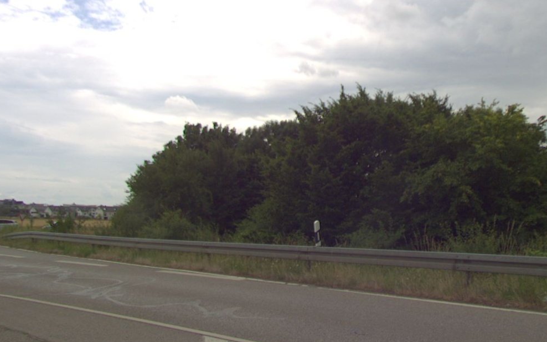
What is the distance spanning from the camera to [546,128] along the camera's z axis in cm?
1867

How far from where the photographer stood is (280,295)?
10.1 metres

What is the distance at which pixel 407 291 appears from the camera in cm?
978

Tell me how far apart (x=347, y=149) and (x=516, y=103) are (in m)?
5.91

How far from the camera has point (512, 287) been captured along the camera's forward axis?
341 inches

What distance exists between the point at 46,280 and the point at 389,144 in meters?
12.9

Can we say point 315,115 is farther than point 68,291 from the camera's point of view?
Yes

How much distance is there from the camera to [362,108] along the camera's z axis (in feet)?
72.9

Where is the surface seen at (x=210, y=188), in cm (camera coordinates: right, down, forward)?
(-360, 103, 3236)

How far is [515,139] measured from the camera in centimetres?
1927

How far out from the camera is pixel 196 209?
98.5 feet

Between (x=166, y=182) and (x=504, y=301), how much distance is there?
21.8 m

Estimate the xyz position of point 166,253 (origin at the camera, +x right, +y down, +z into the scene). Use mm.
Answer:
(-3258, 2461, 16967)

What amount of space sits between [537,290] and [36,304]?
8314mm

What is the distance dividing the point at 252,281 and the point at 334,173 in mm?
9150

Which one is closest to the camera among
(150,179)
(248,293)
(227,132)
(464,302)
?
(464,302)

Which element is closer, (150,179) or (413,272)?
(413,272)

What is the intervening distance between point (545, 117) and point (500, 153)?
6.23ft

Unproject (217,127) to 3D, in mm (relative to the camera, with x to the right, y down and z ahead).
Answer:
(-4651, -3501, 47334)

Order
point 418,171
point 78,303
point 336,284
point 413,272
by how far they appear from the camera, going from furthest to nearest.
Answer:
point 418,171 > point 413,272 > point 336,284 > point 78,303

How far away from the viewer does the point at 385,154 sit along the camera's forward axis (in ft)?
69.7

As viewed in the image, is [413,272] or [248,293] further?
[413,272]

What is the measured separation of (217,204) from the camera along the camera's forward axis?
1309 inches
